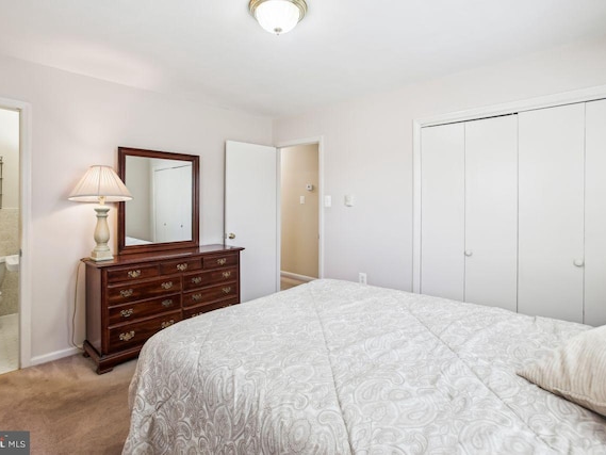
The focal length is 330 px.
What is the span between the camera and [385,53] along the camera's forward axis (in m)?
2.41

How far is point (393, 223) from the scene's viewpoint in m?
3.18

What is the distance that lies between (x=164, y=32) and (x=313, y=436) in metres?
2.36

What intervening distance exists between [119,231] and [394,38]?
2.66m

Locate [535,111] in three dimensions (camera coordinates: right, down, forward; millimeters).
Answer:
(1714, -858, 2451)

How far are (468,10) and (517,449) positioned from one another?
2136mm

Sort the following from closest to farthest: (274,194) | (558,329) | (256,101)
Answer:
(558,329) → (256,101) → (274,194)

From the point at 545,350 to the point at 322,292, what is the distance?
1.15 metres

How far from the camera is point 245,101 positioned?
11.4 ft

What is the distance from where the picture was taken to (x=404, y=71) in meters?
2.74

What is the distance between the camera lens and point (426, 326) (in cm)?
152

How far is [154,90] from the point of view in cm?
308

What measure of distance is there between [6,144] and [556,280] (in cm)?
548

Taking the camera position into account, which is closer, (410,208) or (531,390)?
(531,390)

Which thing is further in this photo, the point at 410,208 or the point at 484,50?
the point at 410,208

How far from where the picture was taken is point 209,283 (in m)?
3.09

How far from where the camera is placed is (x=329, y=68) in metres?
2.66

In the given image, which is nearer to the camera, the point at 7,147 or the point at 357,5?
the point at 357,5

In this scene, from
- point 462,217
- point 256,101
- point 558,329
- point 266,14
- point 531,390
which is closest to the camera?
point 531,390

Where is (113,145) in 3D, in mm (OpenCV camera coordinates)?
(-1688, -729, 2879)

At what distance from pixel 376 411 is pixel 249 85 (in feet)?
9.44

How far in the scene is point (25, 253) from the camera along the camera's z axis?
2.47 metres

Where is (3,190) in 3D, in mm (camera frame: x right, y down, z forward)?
(-3365, -418, 3614)
